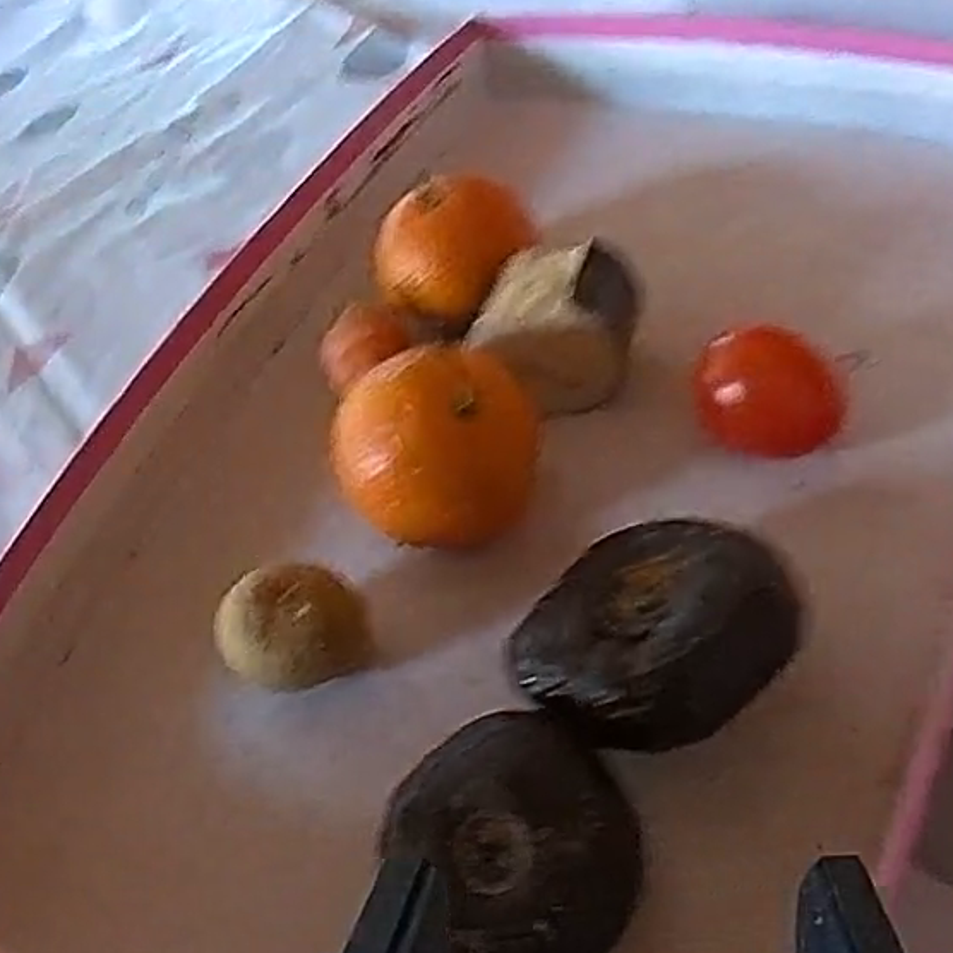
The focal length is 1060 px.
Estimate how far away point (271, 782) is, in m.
0.20
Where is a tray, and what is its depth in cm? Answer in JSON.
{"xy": [161, 777], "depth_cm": 20.1}
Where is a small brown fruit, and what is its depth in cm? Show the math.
Pixel: (292, 626)
Edges: (275, 564), (307, 689)
Apparent size = sqrt((307 - 275)^2 + (689 - 564)^2) = 129 px
Physical size: about 2.4 cm
Depth = focal length * physical size / apparent size = 1060 * 2.4 / 129 = 19.7 cm
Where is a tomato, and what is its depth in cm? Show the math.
Pixel: (767, 391)
Edges: (695, 404), (844, 379)
Apparent size = sqrt((844 - 695)^2 + (404 - 379)^2) = 151 px
Physical size: about 3.0 cm
Depth = focal length * physical size / apparent size = 1060 * 3.0 / 151 = 21.1 cm
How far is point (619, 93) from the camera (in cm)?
30.6
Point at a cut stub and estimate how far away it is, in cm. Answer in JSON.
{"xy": [559, 323], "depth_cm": 21.3}
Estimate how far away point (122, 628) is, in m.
0.22
